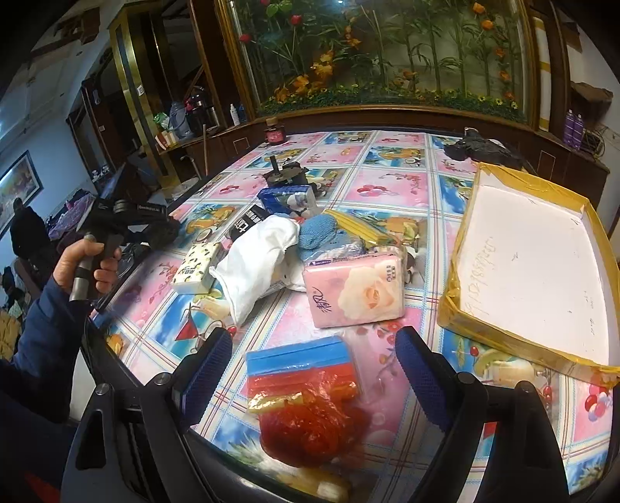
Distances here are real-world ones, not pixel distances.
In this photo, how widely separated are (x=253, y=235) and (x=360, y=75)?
1375 mm

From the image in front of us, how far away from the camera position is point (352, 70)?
1.015m

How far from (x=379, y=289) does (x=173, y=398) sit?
6.49 inches

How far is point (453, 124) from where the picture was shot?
0.951 meters

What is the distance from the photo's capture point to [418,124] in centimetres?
104.1

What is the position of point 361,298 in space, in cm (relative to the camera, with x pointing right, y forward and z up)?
(3.9, 19.3, -2.7)

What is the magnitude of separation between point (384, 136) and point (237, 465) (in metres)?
0.733

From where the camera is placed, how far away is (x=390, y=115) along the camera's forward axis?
106.3 cm

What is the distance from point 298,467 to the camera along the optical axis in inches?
4.85

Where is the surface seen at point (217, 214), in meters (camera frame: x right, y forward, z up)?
(-0.180, 0.413, 0.096)

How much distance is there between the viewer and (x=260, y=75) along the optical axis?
3.884 feet

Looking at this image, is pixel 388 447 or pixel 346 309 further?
pixel 346 309

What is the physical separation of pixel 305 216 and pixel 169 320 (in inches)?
8.70

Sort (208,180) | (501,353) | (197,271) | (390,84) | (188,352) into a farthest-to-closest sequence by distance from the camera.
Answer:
1. (390,84)
2. (208,180)
3. (197,271)
4. (188,352)
5. (501,353)

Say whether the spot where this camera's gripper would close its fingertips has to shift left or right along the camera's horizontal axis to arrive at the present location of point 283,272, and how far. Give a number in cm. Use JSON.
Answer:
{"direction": "left", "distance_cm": 3.1}

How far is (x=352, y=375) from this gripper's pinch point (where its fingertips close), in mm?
63

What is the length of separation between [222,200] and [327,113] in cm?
107.3

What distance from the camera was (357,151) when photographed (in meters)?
0.508

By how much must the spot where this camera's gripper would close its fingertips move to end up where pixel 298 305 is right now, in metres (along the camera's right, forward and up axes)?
(-0.017, 0.111, -0.003)

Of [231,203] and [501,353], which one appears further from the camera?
[231,203]

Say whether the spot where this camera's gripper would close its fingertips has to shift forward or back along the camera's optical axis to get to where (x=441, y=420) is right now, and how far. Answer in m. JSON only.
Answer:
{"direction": "back", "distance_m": 0.073}

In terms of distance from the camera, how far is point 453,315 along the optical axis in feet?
0.550

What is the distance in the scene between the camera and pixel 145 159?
2510mm

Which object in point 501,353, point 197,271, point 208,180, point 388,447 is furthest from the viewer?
point 208,180

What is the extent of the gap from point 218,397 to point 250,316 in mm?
91

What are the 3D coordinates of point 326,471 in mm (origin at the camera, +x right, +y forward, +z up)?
(9, 125, -148)

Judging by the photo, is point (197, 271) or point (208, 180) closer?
point (197, 271)
